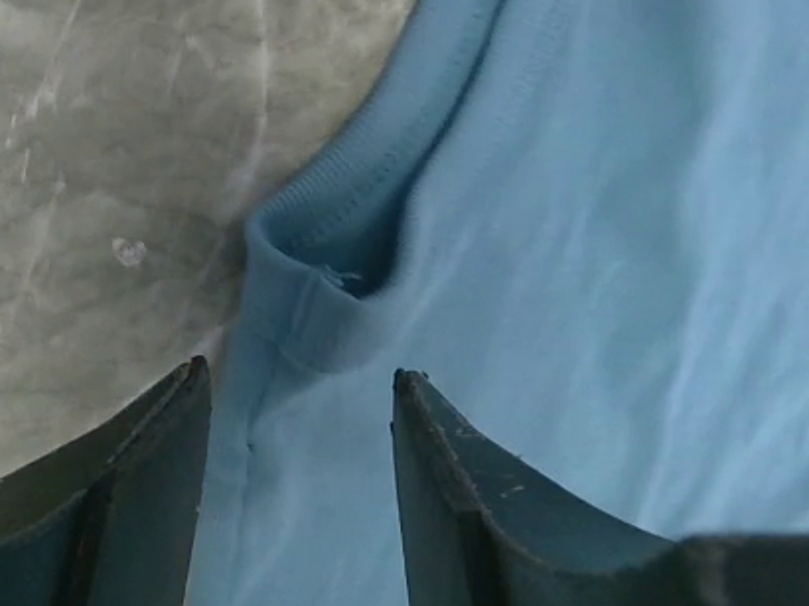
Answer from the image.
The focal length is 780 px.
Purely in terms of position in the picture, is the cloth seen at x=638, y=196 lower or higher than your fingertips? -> Higher.
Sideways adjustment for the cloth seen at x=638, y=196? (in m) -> Right: 0.095 m.
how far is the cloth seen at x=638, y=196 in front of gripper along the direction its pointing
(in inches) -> Approximately 3.4 in.
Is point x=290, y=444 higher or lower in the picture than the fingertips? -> Lower.
